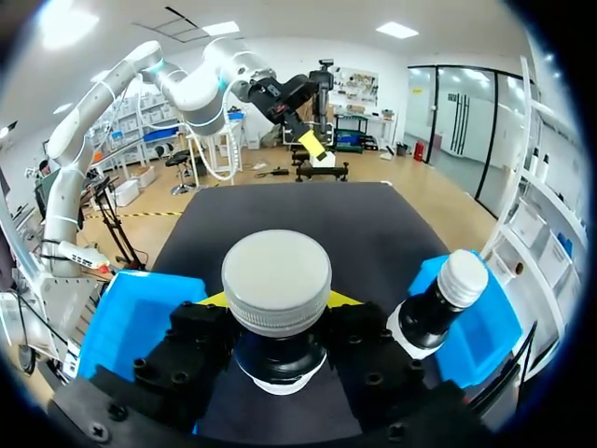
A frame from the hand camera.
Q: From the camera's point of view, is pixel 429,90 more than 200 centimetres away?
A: Yep.
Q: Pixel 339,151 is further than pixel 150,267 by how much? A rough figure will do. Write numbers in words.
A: Two hundred forty-two centimetres.
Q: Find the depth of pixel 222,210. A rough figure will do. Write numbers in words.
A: Fifty-one centimetres.
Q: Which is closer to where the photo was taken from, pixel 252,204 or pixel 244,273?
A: Pixel 244,273.
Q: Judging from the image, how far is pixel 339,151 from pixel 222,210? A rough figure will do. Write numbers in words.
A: Three hundred fifty-nine centimetres.
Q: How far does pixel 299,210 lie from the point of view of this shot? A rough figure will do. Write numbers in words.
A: Fifty-one centimetres.
